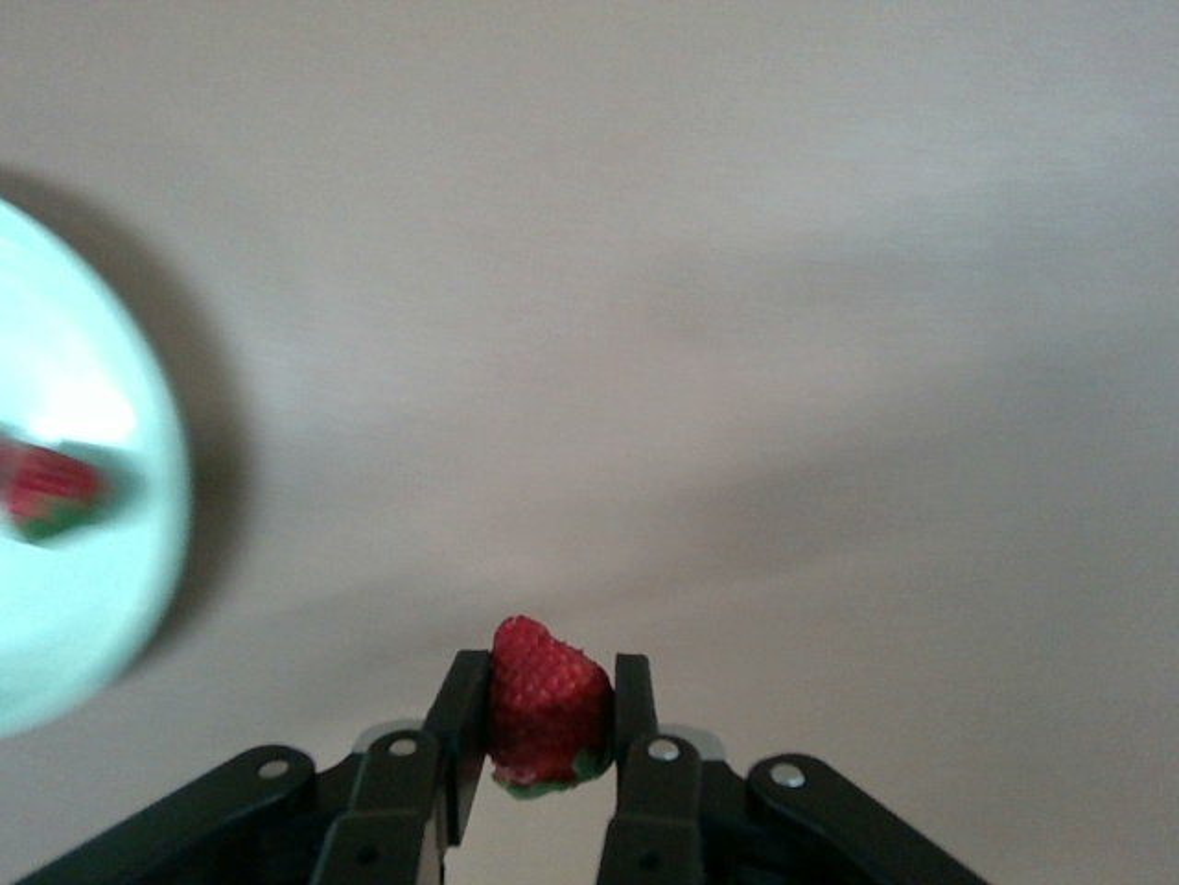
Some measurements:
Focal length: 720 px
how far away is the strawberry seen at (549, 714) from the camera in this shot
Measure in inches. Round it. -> 5 inches
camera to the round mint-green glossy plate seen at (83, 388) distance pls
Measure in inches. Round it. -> 10 inches
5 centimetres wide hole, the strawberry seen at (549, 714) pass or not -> yes
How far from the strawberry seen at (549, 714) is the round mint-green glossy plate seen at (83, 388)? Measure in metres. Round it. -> 0.21 metres
